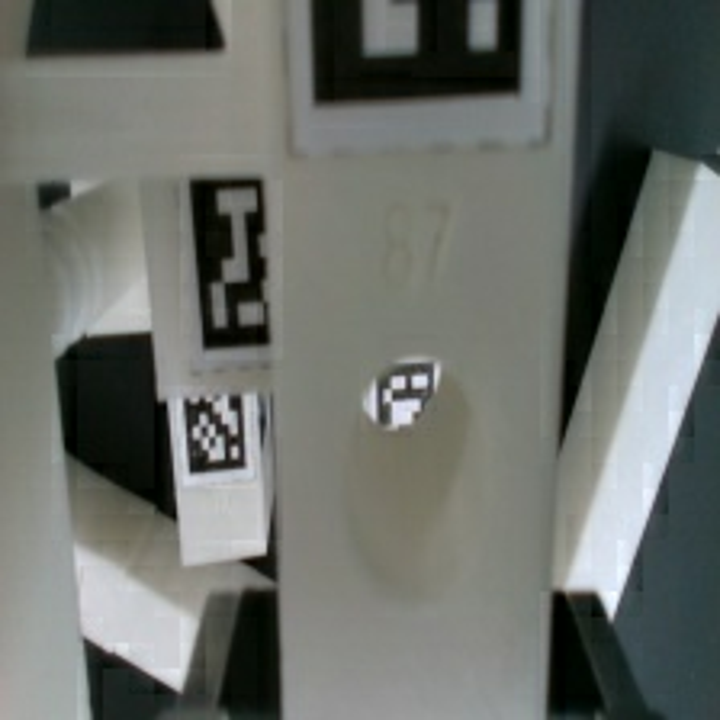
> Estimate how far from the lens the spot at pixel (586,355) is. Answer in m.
0.205 m
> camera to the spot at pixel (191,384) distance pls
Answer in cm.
9.9 cm
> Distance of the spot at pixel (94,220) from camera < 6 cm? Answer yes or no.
No
